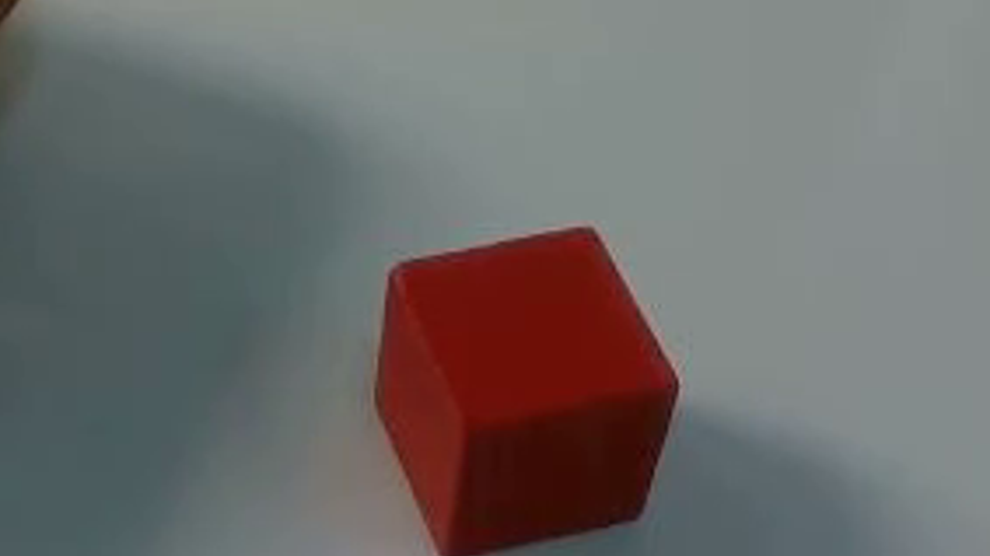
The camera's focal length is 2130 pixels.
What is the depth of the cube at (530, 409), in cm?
48.1
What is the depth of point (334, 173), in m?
0.57
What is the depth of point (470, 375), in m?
0.45
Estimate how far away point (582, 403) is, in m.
0.45
